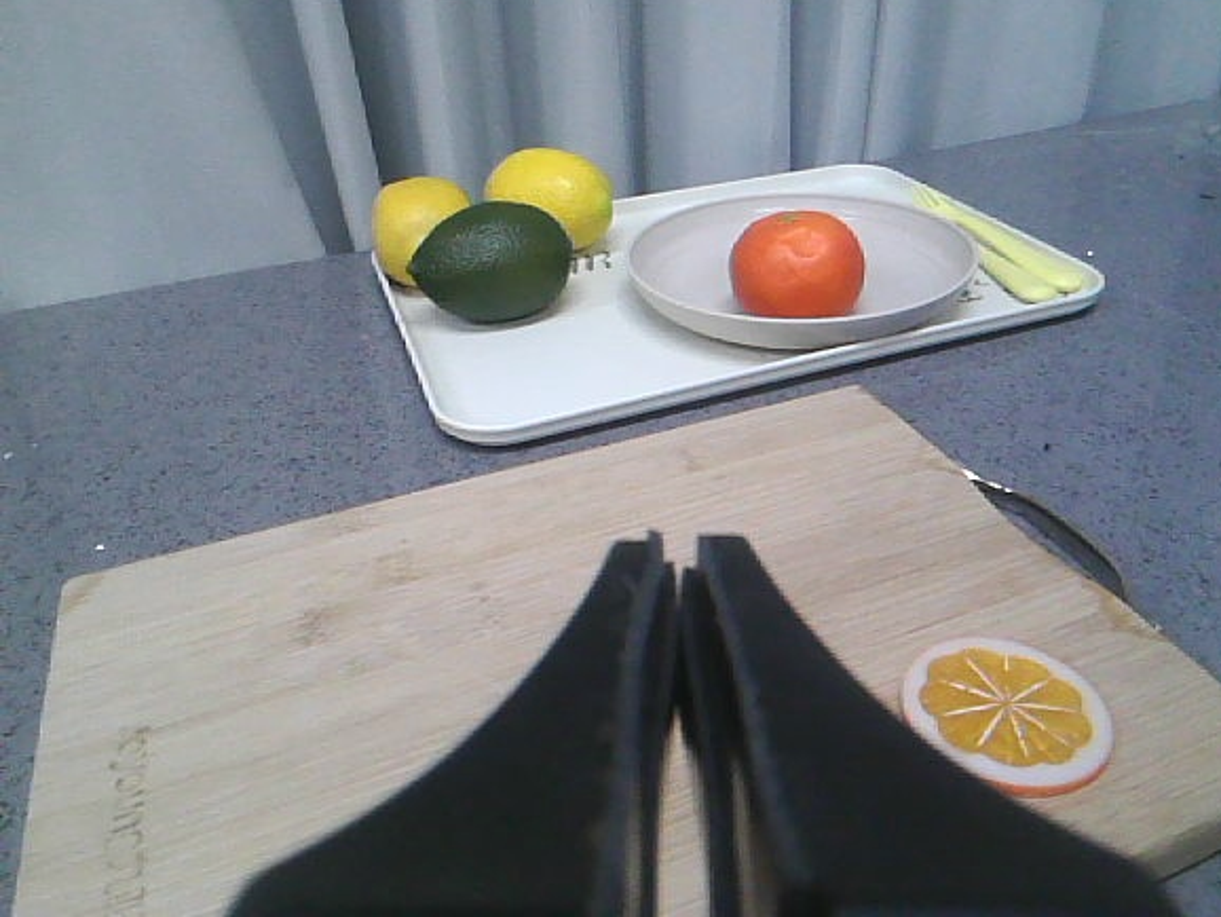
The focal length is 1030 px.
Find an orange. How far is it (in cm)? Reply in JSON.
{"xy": [795, 263], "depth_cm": 51.5}
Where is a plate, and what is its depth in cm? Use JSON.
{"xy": [917, 256], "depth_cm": 62.1}
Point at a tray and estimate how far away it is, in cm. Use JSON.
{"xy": [603, 358], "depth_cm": 53.8}
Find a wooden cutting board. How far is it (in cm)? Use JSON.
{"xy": [250, 685], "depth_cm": 32.4}
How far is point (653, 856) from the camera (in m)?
0.080
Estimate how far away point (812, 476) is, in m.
0.414
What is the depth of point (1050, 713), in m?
0.302
